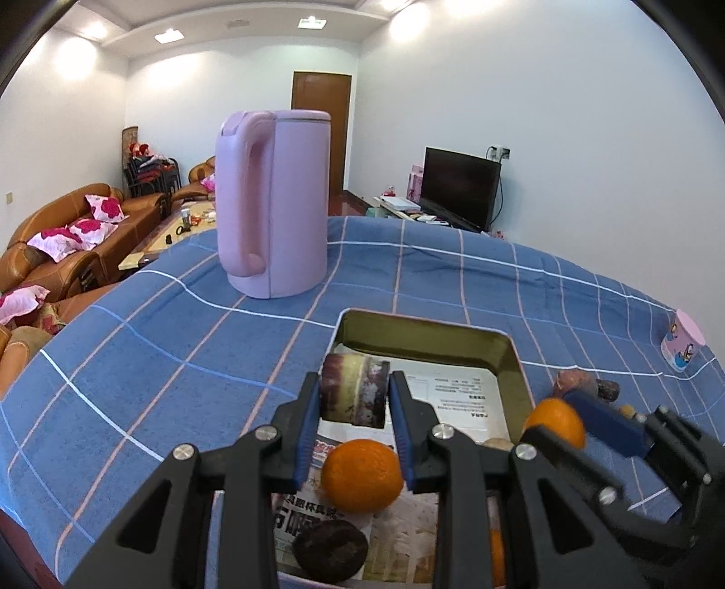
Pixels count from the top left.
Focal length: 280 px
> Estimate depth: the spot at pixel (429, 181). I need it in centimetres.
188.3
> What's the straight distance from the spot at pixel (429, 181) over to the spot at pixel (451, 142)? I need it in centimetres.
38.4
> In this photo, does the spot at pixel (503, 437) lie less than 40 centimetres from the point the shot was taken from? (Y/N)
Y
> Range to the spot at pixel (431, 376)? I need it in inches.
9.1
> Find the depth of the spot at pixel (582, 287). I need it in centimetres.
33.9
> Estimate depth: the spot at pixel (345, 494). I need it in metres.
0.119
